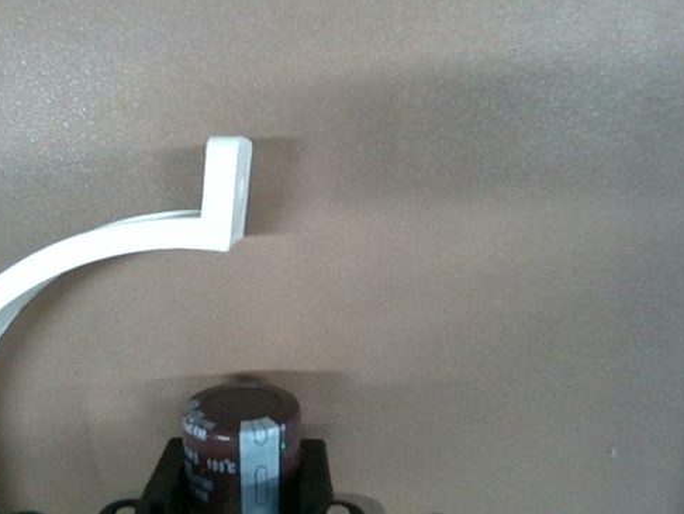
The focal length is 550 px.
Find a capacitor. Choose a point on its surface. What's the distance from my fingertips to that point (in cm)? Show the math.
Where the fingertips would meet: pixel (244, 489), depth: about 16.4 cm
Capacitor: pixel (238, 487), depth: about 12.9 cm
Forward = object depth - fingertip depth = 12.9 - 16.4 = -3.5 cm
Right of the fingertips: about 0.1 cm
Down from the fingertips: about -1.4 cm
Total distance = sqrt(forward^2 + right^2 + down^2) = sqrt((-3.5)^2 + 0.1^2 + (-1.4)^2) = 3.8 cm
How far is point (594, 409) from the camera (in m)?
0.158
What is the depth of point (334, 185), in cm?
14.3
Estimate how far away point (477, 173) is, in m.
0.140
